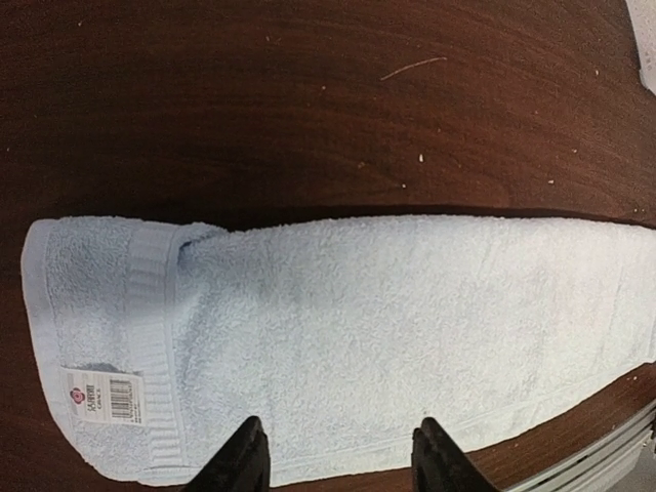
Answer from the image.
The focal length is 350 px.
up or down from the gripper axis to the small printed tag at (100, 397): Down
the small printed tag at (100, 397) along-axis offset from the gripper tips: 0.036 m
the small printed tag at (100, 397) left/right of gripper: Left
